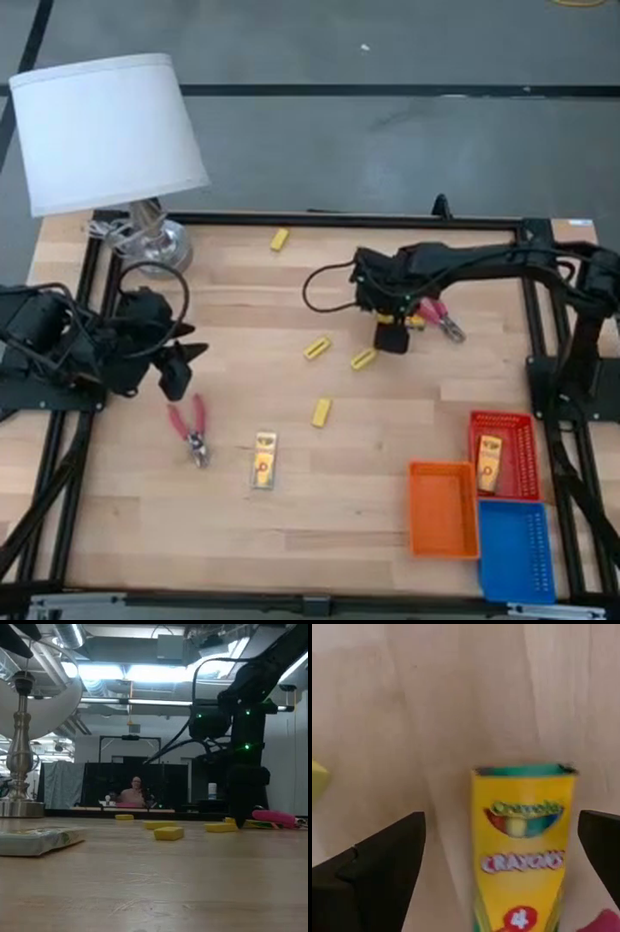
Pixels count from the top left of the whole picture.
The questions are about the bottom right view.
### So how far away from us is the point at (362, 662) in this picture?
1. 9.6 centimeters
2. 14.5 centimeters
1

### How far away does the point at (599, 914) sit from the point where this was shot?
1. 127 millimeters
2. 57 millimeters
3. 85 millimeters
1

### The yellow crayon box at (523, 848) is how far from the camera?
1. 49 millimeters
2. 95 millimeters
2

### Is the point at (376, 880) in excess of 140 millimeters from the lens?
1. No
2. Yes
1

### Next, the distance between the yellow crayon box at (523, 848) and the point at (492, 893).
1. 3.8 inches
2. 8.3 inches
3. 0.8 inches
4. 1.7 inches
3

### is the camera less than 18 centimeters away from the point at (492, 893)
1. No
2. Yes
2

